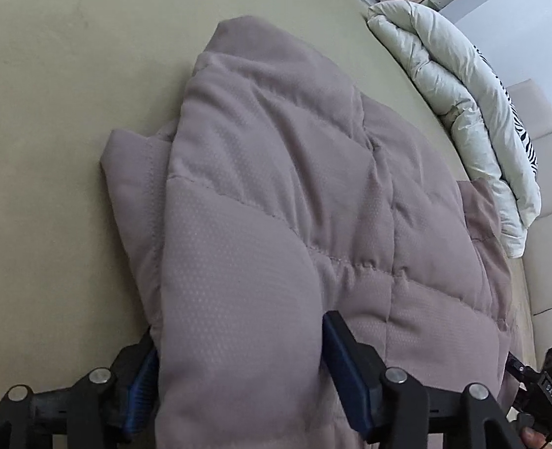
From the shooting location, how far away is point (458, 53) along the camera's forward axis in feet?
2.22

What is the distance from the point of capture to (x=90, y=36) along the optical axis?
125mm

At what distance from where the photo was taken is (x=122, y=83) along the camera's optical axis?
0.13 m

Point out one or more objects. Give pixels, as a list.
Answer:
- mauve padded jacket [294, 192]

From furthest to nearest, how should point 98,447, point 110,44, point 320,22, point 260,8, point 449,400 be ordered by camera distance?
point 320,22, point 260,8, point 110,44, point 449,400, point 98,447

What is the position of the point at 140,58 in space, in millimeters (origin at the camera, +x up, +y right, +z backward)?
(96, -74, -141)

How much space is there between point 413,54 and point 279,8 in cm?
60.6

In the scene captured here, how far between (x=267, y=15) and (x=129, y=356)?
40.4 cm

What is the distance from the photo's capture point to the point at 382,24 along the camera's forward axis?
2.524 ft

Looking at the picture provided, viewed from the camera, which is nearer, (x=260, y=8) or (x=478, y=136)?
(x=260, y=8)

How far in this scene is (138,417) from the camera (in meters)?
0.06

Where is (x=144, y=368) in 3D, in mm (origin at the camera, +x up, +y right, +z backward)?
(-39, -34, -69)

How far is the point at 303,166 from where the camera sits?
124mm

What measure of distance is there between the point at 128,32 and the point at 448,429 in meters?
0.24

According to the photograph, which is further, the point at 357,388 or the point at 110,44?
the point at 110,44

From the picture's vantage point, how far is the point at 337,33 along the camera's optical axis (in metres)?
0.49

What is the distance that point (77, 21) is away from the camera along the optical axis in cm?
12.2

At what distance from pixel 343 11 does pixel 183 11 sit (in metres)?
0.66
